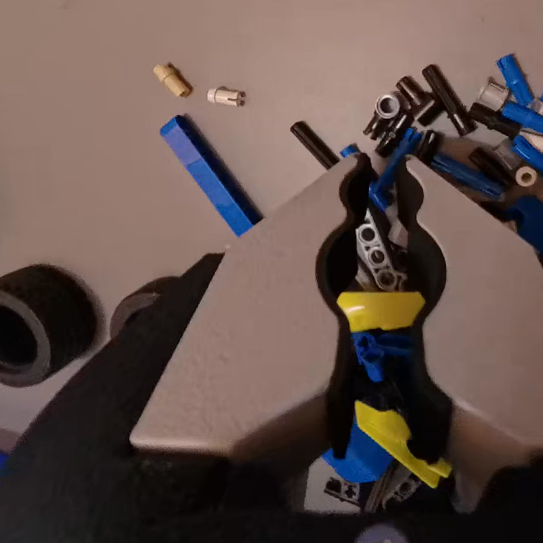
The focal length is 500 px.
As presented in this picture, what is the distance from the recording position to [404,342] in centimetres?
16.2

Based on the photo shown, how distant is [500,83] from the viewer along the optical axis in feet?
0.44

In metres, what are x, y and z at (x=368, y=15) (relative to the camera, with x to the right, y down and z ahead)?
(0.031, -0.079, 0.143)

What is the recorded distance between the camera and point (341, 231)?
4.00 inches

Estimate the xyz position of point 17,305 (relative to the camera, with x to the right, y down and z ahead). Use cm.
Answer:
(-8.7, 1.0, 21.2)

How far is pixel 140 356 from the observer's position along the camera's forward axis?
84 mm

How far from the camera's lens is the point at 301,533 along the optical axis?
5.6 centimetres

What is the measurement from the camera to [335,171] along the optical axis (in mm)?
120

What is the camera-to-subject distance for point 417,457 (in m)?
0.16

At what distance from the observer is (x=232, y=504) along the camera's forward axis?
2.52 inches

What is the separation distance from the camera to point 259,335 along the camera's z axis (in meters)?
0.08
